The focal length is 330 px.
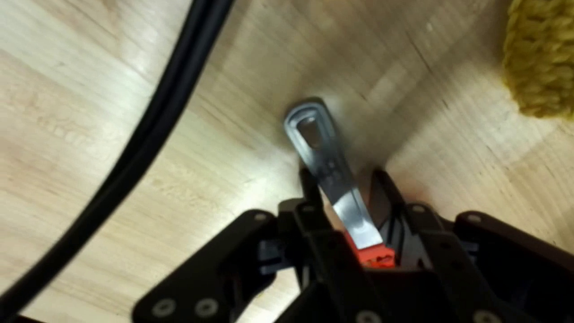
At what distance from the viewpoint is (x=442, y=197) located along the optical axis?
180 millimetres

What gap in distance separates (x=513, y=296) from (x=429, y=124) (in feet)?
0.247

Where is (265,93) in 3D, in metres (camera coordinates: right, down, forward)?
(-0.009, -0.029, 0.141)

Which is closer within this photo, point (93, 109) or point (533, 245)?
point (533, 245)

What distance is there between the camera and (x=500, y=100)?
0.144m

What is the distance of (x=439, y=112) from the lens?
0.485 ft

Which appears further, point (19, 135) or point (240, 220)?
point (19, 135)

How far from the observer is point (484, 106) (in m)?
0.146

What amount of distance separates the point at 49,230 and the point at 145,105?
4.36 inches

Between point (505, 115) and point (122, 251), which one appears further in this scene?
point (122, 251)

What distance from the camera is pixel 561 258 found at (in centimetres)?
9.9

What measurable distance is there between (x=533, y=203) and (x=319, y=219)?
0.142 meters

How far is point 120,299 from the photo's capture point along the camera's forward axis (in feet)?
0.778

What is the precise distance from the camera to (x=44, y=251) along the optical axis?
0.668 feet

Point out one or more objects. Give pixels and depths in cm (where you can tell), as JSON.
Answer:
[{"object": "cable", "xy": [170, 89]}, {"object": "metal handle", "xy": [354, 220], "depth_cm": 17.0}]

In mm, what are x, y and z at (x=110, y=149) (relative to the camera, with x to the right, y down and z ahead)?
(-85, -6, 157)

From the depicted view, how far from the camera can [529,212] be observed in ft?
0.619

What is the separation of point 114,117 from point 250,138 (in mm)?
61
